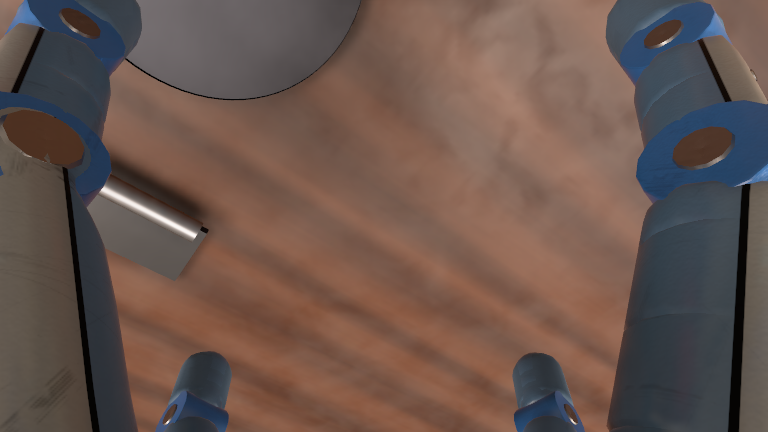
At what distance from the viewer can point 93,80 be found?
0.249 ft

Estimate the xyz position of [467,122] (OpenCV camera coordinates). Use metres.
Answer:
(0.042, -0.047, 0.230)

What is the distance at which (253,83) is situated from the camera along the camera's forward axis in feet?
0.698

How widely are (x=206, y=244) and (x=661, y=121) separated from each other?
0.248 metres

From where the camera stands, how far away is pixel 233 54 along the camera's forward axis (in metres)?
0.206

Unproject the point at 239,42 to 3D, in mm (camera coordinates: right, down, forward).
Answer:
(-64, -76, 203)

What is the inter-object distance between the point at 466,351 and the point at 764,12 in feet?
0.809

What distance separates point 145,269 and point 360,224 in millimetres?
135

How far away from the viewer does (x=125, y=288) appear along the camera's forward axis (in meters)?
0.287

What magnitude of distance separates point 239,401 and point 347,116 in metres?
0.245

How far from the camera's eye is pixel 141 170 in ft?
0.793

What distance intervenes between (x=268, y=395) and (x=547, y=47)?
0.300 meters

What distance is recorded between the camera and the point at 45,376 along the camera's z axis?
44 mm

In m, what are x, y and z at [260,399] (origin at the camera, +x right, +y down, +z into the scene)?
(-0.094, 0.140, 0.350)

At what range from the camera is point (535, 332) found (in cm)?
31.4

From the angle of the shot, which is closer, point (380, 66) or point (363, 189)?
point (380, 66)

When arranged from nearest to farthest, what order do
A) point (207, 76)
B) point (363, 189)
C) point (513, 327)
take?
point (207, 76) → point (363, 189) → point (513, 327)

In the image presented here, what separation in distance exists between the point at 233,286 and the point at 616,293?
0.797 ft

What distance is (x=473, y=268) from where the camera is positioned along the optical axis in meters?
0.282

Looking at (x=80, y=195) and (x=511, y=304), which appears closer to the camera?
(x=80, y=195)

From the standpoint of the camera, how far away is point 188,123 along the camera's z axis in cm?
22.8

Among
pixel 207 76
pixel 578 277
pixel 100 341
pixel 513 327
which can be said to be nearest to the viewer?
pixel 100 341
